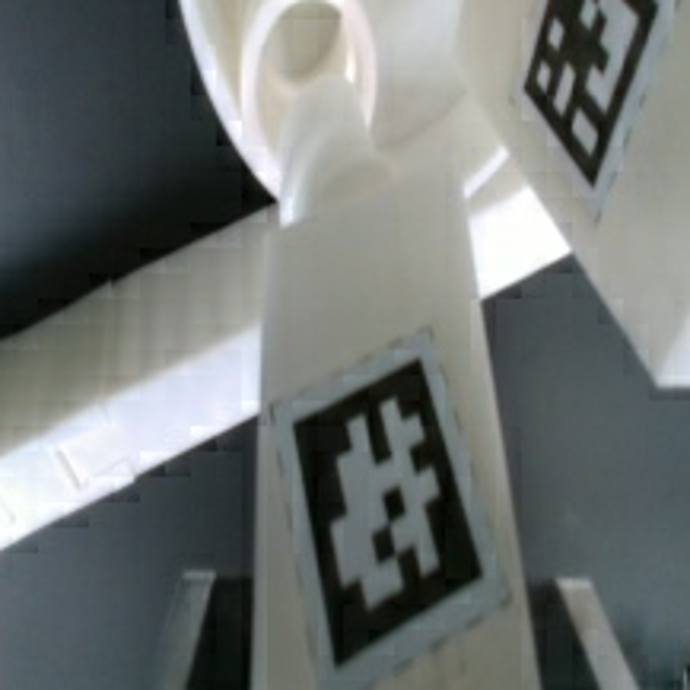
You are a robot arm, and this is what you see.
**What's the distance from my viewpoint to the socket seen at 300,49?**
13.9 centimetres

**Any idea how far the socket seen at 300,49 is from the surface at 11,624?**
19.2 centimetres

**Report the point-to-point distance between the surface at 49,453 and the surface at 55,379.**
1.3 centimetres

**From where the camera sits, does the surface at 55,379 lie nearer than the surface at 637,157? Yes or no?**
no

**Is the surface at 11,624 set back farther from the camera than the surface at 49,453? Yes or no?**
yes

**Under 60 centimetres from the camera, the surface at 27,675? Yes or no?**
yes

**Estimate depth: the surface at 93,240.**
15.5 centimetres

